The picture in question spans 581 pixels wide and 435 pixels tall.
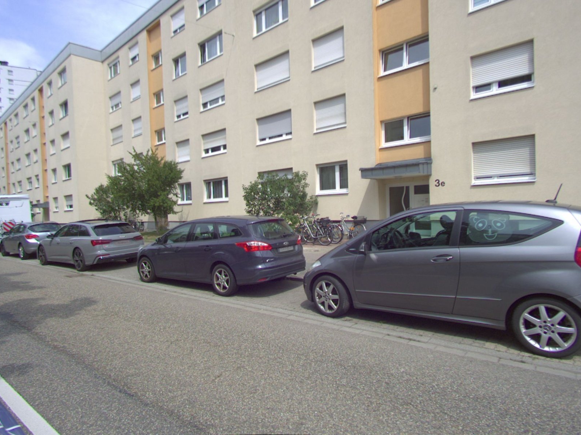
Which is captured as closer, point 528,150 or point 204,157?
point 528,150

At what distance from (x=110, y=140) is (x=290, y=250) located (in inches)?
1182

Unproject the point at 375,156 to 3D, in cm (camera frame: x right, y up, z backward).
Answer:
(337, 235, -1458)

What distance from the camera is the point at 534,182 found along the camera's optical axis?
441 inches

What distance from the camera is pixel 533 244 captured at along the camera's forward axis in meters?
3.87

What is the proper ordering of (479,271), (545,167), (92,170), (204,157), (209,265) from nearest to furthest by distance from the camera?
1. (479,271)
2. (209,265)
3. (545,167)
4. (204,157)
5. (92,170)

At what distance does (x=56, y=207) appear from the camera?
114 feet

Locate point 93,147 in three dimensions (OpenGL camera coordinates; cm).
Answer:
(-1746, 606, -3122)

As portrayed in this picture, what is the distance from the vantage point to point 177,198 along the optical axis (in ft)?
67.6

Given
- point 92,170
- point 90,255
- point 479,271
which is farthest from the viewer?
point 92,170

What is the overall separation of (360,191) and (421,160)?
2.62m

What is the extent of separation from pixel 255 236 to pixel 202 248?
123 cm

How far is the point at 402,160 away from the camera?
14.1 m

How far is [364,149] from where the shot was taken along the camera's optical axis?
14.8 meters

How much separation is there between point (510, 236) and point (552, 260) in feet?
1.41

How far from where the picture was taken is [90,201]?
1217 inches

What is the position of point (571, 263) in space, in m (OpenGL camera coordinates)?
(2.74, -0.44, -3.70)

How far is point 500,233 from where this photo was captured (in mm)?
4143

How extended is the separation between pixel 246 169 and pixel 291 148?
333 centimetres

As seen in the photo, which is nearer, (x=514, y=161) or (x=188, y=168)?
(x=514, y=161)

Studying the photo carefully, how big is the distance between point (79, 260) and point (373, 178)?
1025 centimetres

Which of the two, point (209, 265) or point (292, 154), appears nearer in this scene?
point (209, 265)

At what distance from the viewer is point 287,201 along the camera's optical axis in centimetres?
1526
